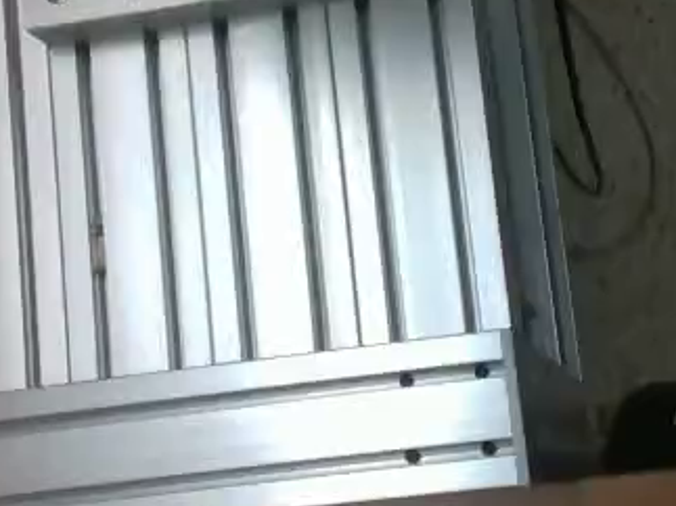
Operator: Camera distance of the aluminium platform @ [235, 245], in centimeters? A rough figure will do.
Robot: 51 cm
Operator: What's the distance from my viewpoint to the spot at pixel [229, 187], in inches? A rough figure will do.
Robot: 20 in
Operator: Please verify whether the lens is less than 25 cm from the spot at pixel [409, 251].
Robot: no
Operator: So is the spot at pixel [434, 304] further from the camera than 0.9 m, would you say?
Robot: no
